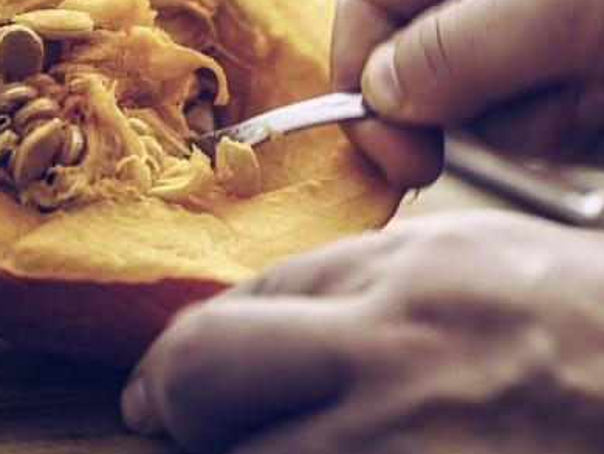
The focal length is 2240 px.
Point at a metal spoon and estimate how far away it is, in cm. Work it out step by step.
Position in the image: (287, 120)
Edge pixels: (192, 144), (364, 101)
Size in the image = √((364 − 192)² + (144 − 101)²) = 177 px
Real size ≈ 4.8 cm
Depth = focal length × real size / size in the image = 2240 × 4.8 / 177 = 60.7 cm
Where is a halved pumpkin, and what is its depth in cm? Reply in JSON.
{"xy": [126, 106], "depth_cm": 61.4}
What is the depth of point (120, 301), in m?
0.562
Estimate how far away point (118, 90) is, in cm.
60.9
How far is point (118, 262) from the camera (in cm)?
56.3
